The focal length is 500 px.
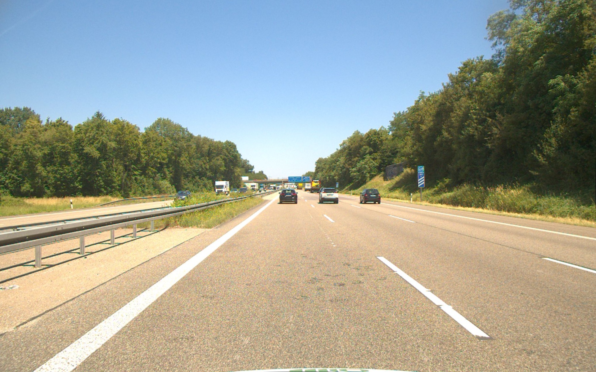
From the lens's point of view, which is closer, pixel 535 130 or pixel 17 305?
pixel 17 305

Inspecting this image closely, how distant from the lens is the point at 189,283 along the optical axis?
791cm

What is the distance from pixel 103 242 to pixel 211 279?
7124 millimetres

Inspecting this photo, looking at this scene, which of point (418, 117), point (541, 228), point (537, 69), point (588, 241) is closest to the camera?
point (588, 241)

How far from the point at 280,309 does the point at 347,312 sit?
0.84 metres

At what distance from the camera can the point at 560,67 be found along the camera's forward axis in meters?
35.7

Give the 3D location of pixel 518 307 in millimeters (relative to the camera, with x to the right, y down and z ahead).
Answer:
(2788, 1535, 6473)

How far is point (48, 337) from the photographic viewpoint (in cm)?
512

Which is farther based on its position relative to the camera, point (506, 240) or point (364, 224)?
point (364, 224)

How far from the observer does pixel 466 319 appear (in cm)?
588

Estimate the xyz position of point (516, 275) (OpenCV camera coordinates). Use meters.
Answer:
(3.82, 1.57, 8.96)

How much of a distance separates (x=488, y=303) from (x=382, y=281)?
1.94 meters

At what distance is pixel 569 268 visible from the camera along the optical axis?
970cm

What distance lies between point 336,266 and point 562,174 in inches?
1071

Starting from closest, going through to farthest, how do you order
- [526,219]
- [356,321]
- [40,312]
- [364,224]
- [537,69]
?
1. [356,321]
2. [40,312]
3. [364,224]
4. [526,219]
5. [537,69]

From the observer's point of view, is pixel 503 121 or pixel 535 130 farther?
pixel 503 121

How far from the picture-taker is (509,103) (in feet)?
146

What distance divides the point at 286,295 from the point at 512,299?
3144 millimetres

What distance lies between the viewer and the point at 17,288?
754 centimetres

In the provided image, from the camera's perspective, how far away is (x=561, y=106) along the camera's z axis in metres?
33.9

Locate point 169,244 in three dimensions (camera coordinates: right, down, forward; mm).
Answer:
(-3593, 1577, 13515)

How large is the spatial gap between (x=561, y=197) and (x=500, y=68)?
905 inches

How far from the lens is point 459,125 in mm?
52408
